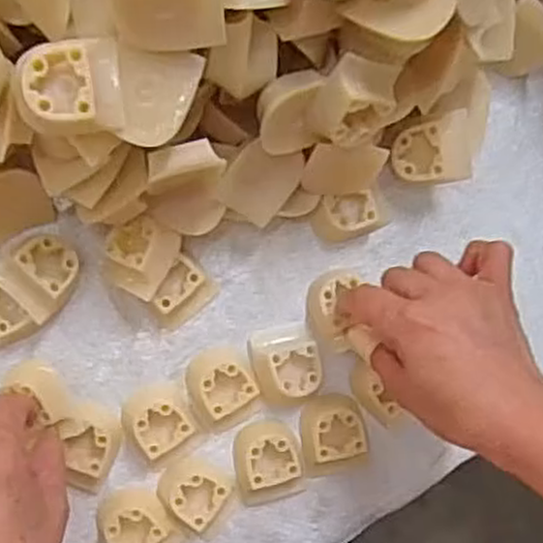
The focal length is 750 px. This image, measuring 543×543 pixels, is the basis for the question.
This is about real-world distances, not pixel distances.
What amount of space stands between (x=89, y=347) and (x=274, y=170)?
0.472 feet

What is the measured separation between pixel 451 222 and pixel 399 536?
2.813 ft

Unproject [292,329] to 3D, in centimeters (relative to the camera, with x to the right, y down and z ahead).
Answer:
(1.2, 3.5, 44.5)

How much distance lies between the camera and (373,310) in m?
0.384

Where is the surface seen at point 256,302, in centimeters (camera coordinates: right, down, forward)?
(-0.9, 1.9, 44.3)

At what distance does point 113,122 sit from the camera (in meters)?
0.341

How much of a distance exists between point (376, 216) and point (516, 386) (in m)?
0.135

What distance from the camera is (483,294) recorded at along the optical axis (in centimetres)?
39.0

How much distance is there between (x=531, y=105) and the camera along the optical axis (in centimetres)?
47.8

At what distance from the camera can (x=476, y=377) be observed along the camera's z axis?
353 millimetres

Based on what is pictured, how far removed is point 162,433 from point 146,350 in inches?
1.91

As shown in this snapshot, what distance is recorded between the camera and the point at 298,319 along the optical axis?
0.447 metres

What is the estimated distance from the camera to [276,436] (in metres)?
0.425

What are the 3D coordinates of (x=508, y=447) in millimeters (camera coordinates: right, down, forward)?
(108, 81, 342)

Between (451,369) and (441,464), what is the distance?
130 millimetres

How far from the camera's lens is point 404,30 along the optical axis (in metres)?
0.360

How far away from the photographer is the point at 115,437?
421mm

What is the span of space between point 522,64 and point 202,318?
0.764 feet
